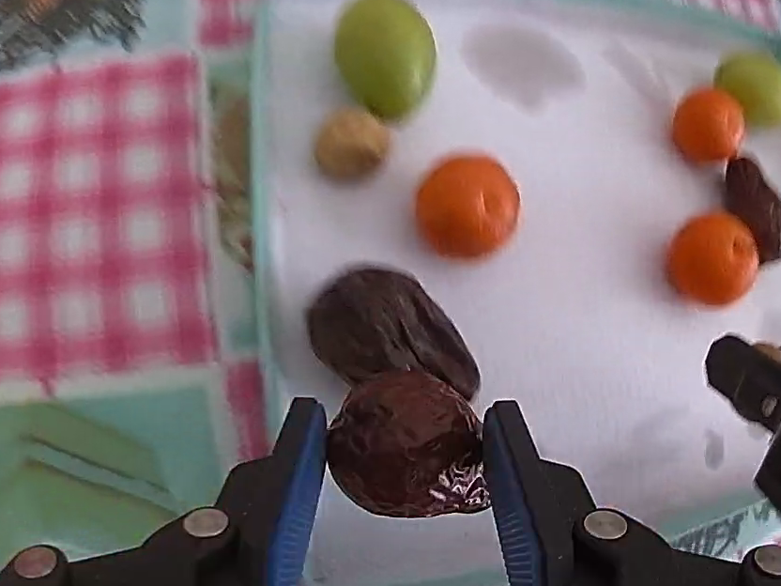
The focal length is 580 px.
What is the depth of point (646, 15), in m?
0.26
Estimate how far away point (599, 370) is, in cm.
20.5
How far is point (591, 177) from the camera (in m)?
0.23
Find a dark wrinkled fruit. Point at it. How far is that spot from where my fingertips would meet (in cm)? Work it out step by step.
Where the fingertips would meet: at (396, 411), depth ≈ 13.1 cm
Dark wrinkled fruit: at (375, 319), depth ≈ 16.1 cm
Forward = object depth - fingertip depth = 16.1 - 13.1 = 3.0 cm
Right of the fingertips ≈ -0.6 cm
Down from the fingertips ≈ -1.9 cm
Total distance = √(forward² + right² + down²) = √(3.0² + (-0.6)² + (-1.9)²) = 3.6 cm
